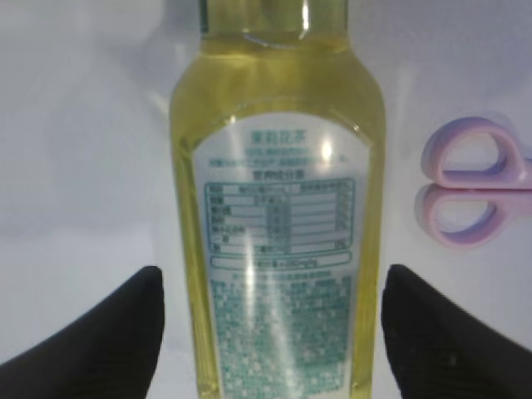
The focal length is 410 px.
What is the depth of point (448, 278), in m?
0.185
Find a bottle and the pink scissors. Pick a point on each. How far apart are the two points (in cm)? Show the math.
Bottle: pixel (278, 110), depth ≈ 9.5 cm
Pink scissors: pixel (503, 186), depth ≈ 16.4 cm
Difference in the image plane ≈ 9.3 cm
Depth difference = 16.4 - 9.5 = 6.9 cm
Straight-line distance = √(difference in the image plane² + depth difference²) = √(9.3² + 6.9²) = 11.6 cm
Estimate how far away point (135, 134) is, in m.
0.157
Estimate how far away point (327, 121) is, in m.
0.096
